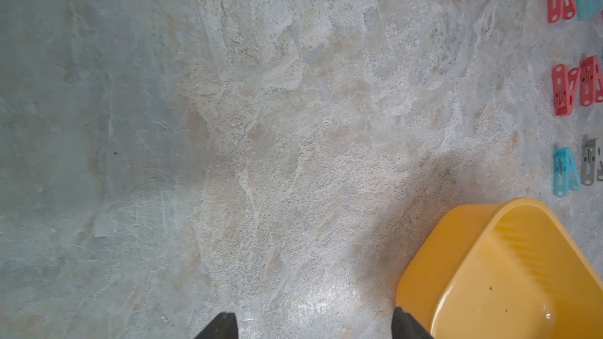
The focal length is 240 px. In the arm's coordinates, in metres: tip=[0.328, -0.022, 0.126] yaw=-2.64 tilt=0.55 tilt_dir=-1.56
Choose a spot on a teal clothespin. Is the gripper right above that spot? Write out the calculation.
Teal clothespin: pixel (568, 180)
Where the gripper would land: (280, 250)
Error right in the image ≈ 0.350 m
Error up in the image ≈ 0.058 m
Image right, in the arm's axes = (cos(yaw), sin(yaw)) = (cos(-2.64), sin(-2.64)) = (-0.877, -0.481)
Image up, in the arm's axes = (-sin(yaw), cos(yaw)) = (0.481, -0.877)
Move = error right × image right + error up × image up = 0.350 × (-0.877, -0.481) + 0.058 × (0.481, -0.877) = (-0.279, -0.219) m
Target = tip + move = (0.328, -0.022) + (-0.279, -0.219) = (0.049, -0.241) m
Length of the move = √((-0.279)² + (-0.219)²) = 0.355 m
Lined up (within 0.02 m)? 0.355 ≥ 0.02, so no
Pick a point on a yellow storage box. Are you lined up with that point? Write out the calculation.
Yellow storage box: pixel (502, 287)
Where the gripper would land: (280, 250)
Error right in the image ≈ 0.250 m
Error up in the image ≈ -0.056 m
Image right, in the arm's axes = (cos(yaw), sin(yaw)) = (cos(-2.64), sin(-2.64)) = (-0.877, -0.481)
Image up, in the arm's axes = (-sin(yaw), cos(yaw)) = (0.481, -0.877)
Move = error right × image right + error up × image up = 0.250 × (-0.877, -0.481) + (-0.056) × (0.481, -0.877) = (-0.246, -0.071) m
Target = tip + move = (0.328, -0.022) + (-0.246, -0.071) = (0.082, -0.093) m
Length of the move = √((-0.246)² + (-0.071)²) = 0.256 m
Lined up (within 0.02 m)? 0.256 ≥ 0.02, so no
